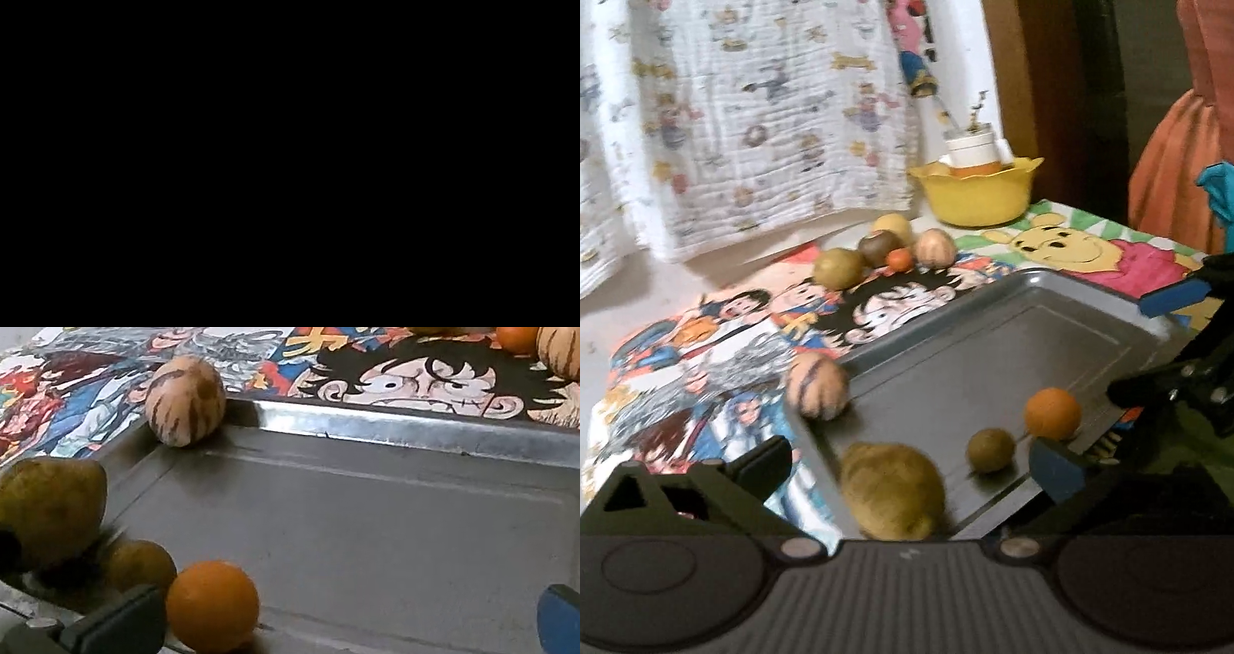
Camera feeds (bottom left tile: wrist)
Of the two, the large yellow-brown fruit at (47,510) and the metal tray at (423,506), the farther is the metal tray.
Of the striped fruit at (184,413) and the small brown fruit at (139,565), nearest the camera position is the small brown fruit.
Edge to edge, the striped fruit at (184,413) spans 5.0 centimeters.
